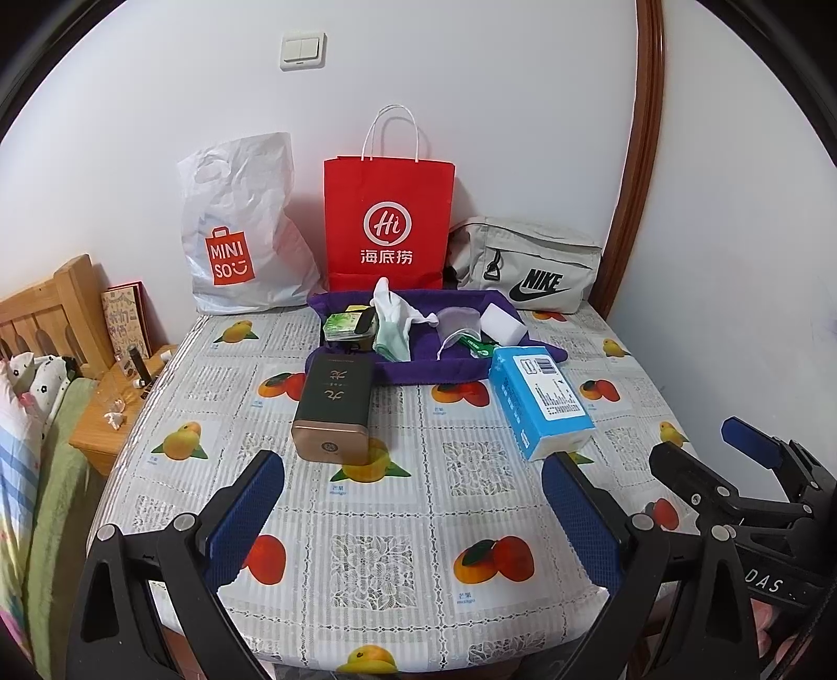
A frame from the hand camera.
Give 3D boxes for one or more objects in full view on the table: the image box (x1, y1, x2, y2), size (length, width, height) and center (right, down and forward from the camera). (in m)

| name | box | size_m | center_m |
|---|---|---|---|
| blue white box | [489, 347, 595, 460] | [0.153, 0.087, 0.061] | [0.156, 0.084, 0.401] |

